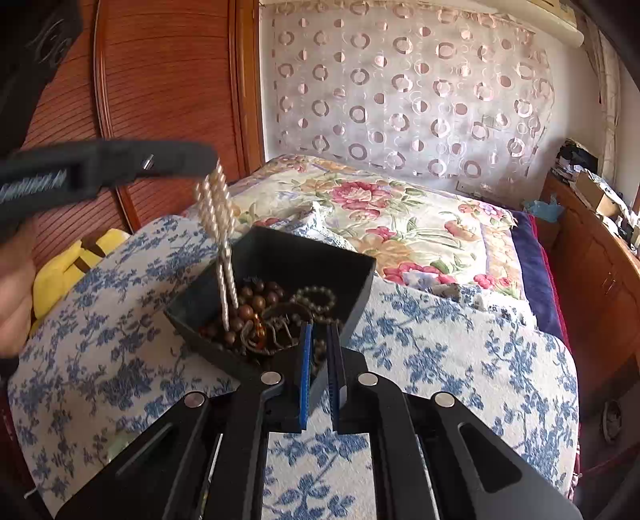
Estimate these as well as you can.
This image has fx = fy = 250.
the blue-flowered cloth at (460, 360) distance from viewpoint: 0.18 meters.
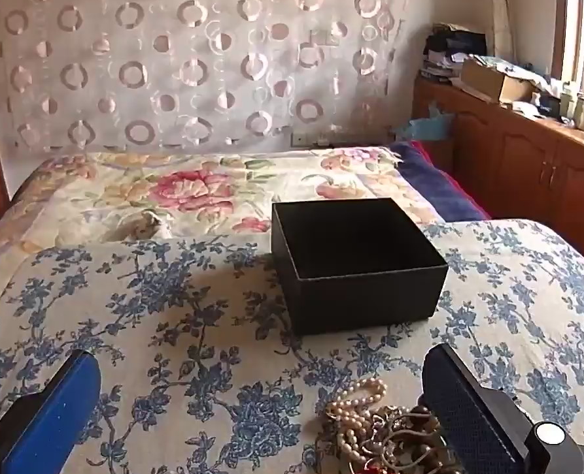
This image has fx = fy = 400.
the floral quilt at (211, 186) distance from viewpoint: 1.25 meters.
